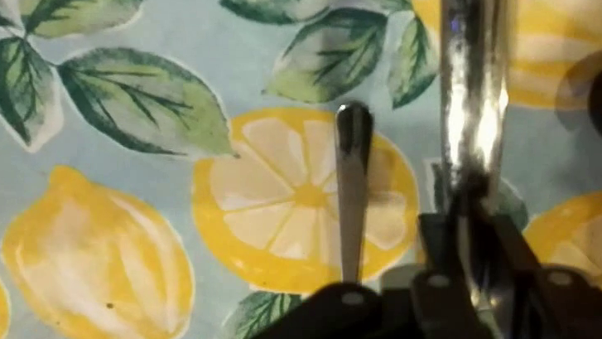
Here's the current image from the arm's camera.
Is the spot at (332, 113) or the spot at (181, 286) the nearer one?

The spot at (332, 113) is closer to the camera.

camera to the spot at (92, 155) distance pls
Roughly is fine.

The camera is 20cm from the spot at (92, 155).

Is the spot at (565, 124) nearer than 13cm to the camera or not?

no

Estimate how far from the lens the spot at (13, 118) is. Roughly is fine.

It's roughly 20cm from the lens.

how far apart the spot at (43, 109) and the spot at (181, 286)
Roughly is fine.

It's about 8cm.

Please estimate how far the spot at (13, 118) lies from the spot at (332, 113). Roughly is fine.

The distance is about 10cm.

From the camera, how far is the spot at (43, 109)? Roughly is fine.

The depth is 20cm.

Tell me if the spot at (50, 17) is nearer to the camera than 10cm.

no

